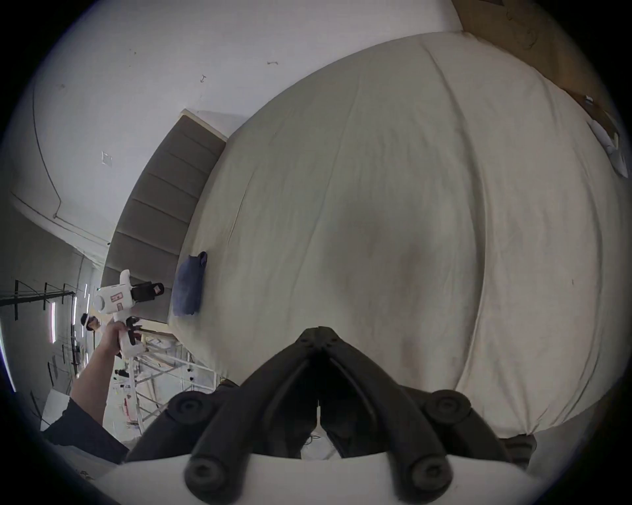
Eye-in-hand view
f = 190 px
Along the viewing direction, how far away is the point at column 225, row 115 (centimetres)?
85.5 cm

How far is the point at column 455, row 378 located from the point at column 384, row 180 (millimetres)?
261 mm

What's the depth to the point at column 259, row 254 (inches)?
13.7 in

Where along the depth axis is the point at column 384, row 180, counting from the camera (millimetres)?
240 mm

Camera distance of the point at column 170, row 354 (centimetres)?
135.3 cm

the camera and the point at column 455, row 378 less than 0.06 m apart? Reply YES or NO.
NO

